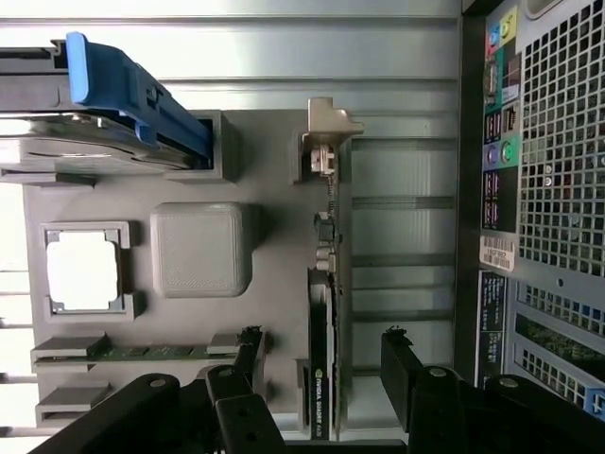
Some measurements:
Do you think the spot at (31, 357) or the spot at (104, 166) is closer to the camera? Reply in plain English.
the spot at (104, 166)

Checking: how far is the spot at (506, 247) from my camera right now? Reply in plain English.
I'd estimate 0.212 m.

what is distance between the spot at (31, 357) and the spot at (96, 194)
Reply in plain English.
The distance is about 0.109 m.

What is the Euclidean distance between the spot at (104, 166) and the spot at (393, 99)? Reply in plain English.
I'd say 0.182 m.

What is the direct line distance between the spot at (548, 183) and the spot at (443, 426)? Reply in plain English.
About 0.150 m apart.

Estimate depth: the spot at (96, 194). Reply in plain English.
It's about 0.245 m away.

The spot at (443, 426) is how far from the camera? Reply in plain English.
0.078 m, roughly.

